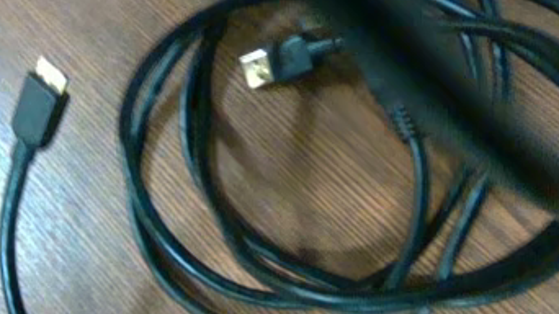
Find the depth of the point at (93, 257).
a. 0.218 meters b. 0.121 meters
a
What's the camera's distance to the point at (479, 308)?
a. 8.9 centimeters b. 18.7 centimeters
b
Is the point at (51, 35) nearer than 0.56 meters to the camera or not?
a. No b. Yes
b
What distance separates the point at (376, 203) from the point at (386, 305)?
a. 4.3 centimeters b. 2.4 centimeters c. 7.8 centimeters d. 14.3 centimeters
a
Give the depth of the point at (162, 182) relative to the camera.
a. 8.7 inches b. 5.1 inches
a
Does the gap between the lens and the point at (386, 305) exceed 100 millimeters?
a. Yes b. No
a
